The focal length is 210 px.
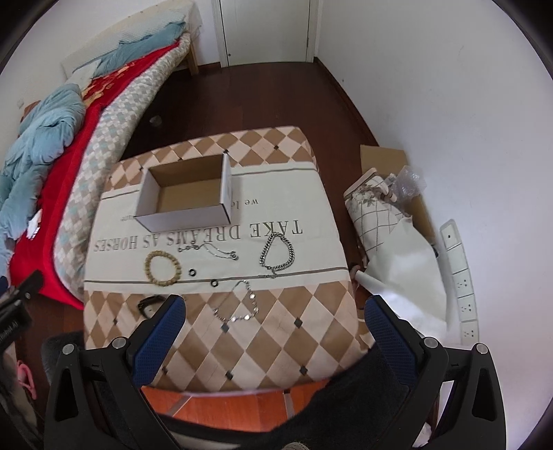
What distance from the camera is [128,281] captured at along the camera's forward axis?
351mm

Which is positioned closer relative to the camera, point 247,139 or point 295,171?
point 295,171

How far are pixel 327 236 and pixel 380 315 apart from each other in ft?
1.007

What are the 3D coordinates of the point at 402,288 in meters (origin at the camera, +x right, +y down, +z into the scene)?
(0.406, 0.168, 0.579)

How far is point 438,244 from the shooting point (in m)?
0.638

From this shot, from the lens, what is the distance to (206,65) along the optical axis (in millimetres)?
1565

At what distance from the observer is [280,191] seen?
1.412 ft

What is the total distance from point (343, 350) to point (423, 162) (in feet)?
2.548

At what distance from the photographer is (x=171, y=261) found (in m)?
0.370

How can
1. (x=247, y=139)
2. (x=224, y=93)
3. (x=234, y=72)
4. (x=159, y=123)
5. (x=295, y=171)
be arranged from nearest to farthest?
(x=295, y=171)
(x=247, y=139)
(x=159, y=123)
(x=224, y=93)
(x=234, y=72)

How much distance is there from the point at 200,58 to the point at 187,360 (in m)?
2.379

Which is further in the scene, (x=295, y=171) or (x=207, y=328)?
(x=295, y=171)

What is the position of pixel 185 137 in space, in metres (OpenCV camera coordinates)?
(-0.560, -0.612, 1.154)

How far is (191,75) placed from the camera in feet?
5.220

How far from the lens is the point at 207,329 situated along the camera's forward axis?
0.322 metres

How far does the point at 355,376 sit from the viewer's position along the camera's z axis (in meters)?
0.270

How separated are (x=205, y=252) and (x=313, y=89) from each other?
1618 millimetres

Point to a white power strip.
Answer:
(461, 277)

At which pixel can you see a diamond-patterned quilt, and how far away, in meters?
(113,138), 0.558 meters
